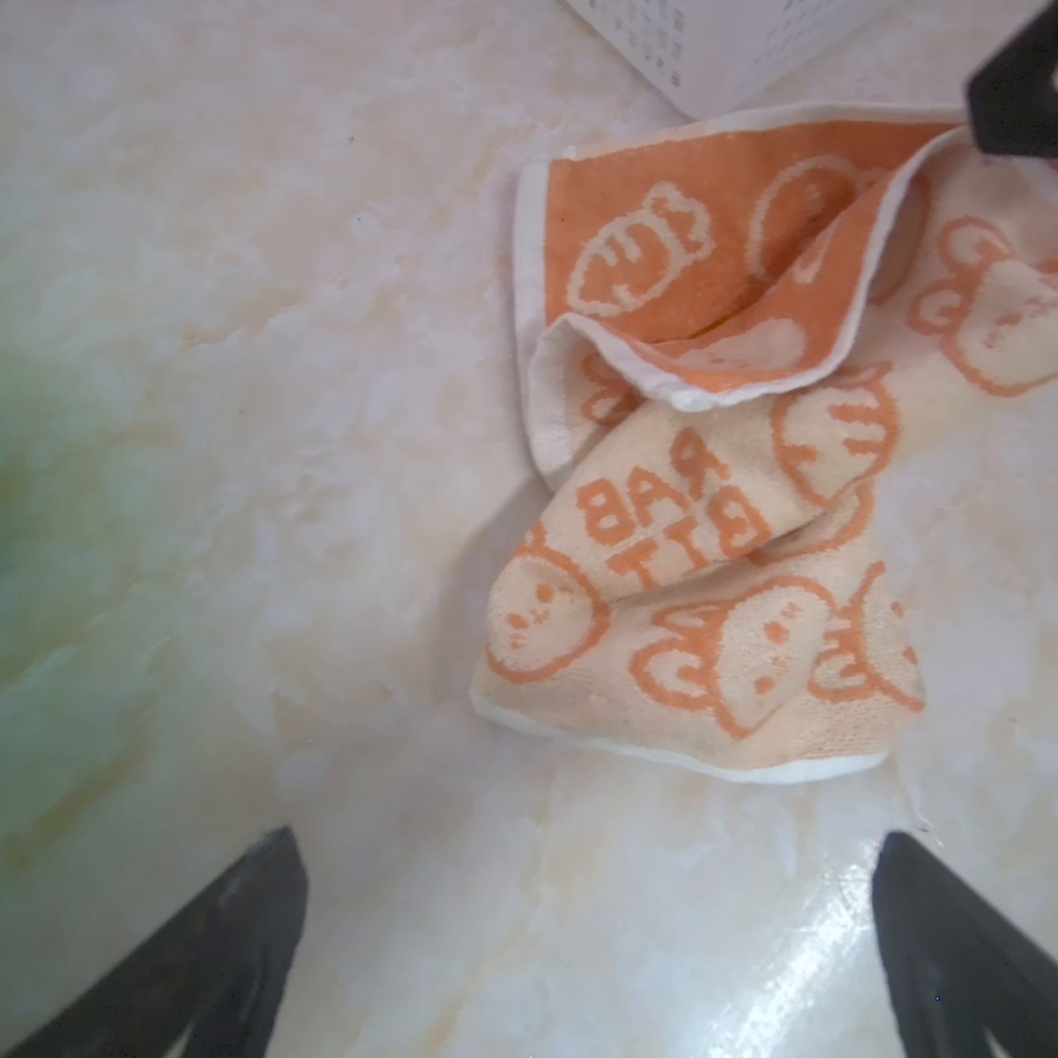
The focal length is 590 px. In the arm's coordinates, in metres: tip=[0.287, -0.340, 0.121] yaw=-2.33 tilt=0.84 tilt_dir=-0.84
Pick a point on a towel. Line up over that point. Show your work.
Towel: pixel (795, 284)
Going straight down, the gripper lands at: (548, 820)
Error right in the picture ~ 0.087 m
Error up in the picture ~ 0.172 m
Picture right, in the arm's axes = (cos(yaw), sin(yaw)) = (cos(-2.33), sin(-2.33)) = (-0.688, -0.725)
Picture up, in the arm's axes = (-sin(yaw), cos(yaw)) = (0.725, -0.688)
Move = error right * picture right + error up * picture up = 0.087 * (-0.688, -0.725) + 0.172 * (0.725, -0.688) = (0.065, -0.181) m
New position = tip + move = (0.287, -0.340) + (0.065, -0.181) = (0.352, -0.521) m
Length of the move = sqrt(0.065**2 + (-0.181)**2) = 0.192 m
Lined up before the move (within 0.02 m)? 0.192 >= 0.02, so no
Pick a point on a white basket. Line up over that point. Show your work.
White basket: pixel (707, 49)
Going straight down, the gripper lands at: (548, 820)
Error right in the picture ~ 0.064 m
Error up in the picture ~ 0.297 m
Picture right, in the arm's axes = (cos(yaw), sin(yaw)) = (cos(-2.33), sin(-2.33)) = (-0.688, -0.725)
Picture up, in the arm's axes = (-sin(yaw), cos(yaw)) = (0.725, -0.688)
Move = error right * picture right + error up * picture up = 0.064 * (-0.688, -0.725) + 0.297 * (0.725, -0.688) = (0.171, -0.251) m
New position = tip + move = (0.287, -0.340) + (0.171, -0.251) = (0.458, -0.591) m
Length of the move = sqrt(0.171**2 + (-0.251)**2) = 0.304 m
Lined up before the move (within 0.02 m)? 0.304 >= 0.02, so no
